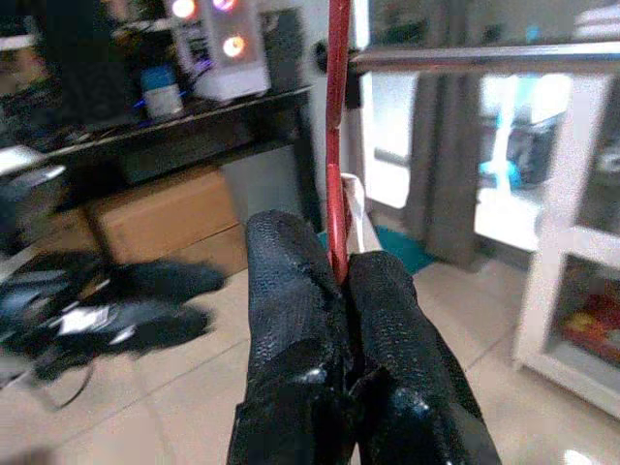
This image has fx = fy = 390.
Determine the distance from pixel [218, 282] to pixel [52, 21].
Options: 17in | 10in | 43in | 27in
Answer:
43in
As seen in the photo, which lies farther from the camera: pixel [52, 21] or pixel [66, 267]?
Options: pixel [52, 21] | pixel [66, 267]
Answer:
pixel [52, 21]
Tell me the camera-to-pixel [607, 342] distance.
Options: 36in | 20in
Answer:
36in
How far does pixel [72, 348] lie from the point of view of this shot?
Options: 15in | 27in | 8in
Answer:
8in
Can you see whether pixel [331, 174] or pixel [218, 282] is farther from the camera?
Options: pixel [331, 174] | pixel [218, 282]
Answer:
pixel [218, 282]
